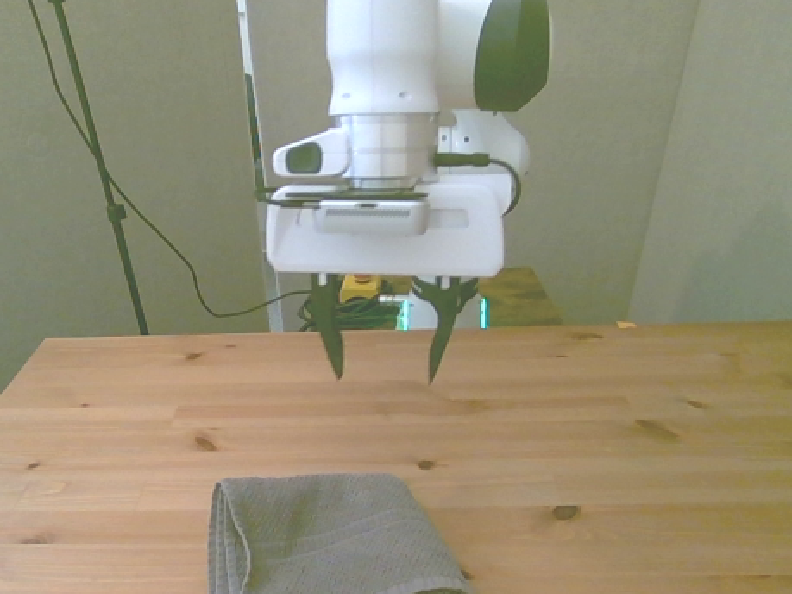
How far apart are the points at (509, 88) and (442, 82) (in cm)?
5.5
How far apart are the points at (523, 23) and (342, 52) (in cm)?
15.0
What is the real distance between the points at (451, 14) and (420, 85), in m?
0.09
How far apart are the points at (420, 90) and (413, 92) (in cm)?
0.7
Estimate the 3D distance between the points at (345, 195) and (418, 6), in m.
0.14
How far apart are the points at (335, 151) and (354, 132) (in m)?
0.02
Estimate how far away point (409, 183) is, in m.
0.52
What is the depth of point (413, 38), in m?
0.47
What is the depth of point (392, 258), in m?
0.54
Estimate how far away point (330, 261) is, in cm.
55.5
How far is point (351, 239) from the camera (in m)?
0.55
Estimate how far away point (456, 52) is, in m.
0.53
